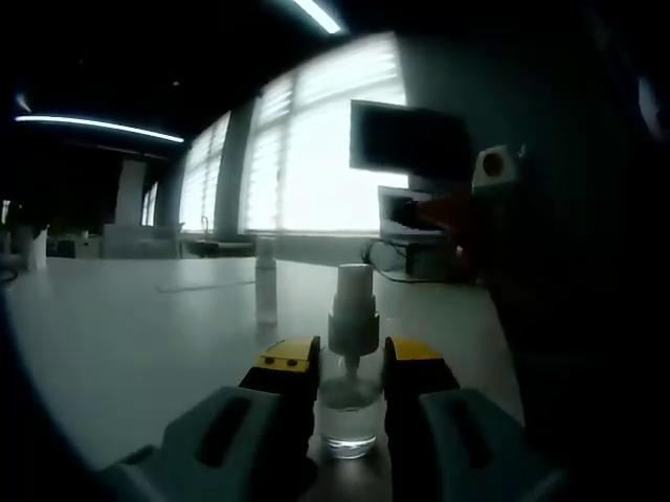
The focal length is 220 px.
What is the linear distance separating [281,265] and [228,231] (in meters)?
1.634

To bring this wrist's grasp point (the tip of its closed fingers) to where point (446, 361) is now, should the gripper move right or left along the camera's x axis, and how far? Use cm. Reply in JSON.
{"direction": "right", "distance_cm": 11.1}

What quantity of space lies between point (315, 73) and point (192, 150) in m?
2.934

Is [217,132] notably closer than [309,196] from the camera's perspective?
No

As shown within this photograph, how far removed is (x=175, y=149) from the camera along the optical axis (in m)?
3.495

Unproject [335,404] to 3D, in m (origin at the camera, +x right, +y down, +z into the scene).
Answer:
(-0.003, 0.075, 0.083)

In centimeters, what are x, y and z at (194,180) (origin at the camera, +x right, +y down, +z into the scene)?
(-241.1, -99.2, 300.3)

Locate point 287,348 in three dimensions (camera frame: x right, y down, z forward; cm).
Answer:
(-2.5, 5.0, 9.3)

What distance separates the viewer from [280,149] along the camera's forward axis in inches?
75.35

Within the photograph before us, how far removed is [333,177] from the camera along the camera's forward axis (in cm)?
158.0

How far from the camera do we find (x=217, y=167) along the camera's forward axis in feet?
8.454

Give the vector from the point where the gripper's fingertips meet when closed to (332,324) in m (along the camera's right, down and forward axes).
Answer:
(-0.001, -0.012, -0.027)

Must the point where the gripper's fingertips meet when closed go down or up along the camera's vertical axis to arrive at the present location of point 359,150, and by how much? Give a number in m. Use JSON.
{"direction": "up", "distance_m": 0.451}

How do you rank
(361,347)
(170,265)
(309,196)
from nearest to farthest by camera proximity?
1. (361,347)
2. (170,265)
3. (309,196)

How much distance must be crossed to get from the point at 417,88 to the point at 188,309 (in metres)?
1.587

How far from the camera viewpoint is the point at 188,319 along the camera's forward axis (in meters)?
0.259

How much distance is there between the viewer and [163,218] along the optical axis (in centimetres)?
383.4

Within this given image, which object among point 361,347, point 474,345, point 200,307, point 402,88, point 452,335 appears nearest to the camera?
point 361,347

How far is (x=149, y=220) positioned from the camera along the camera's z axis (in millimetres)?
3974

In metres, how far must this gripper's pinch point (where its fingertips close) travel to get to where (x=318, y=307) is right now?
0.278

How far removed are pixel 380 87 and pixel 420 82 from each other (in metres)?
0.346

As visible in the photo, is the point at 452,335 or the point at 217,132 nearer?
the point at 452,335

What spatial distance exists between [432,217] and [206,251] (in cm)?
206.0

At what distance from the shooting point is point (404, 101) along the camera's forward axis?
1275 mm

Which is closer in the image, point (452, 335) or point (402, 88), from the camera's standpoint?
point (452, 335)

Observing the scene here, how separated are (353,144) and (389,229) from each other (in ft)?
1.341

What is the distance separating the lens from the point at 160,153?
3278 millimetres
